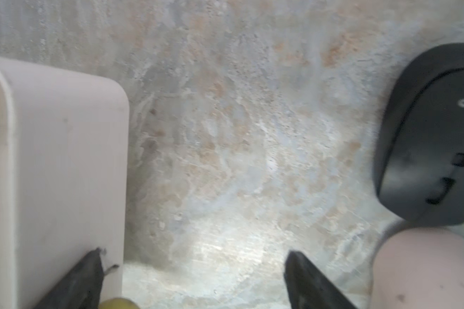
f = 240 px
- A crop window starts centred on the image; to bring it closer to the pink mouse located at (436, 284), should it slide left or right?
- Right.
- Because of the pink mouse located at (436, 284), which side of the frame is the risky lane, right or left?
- Right.
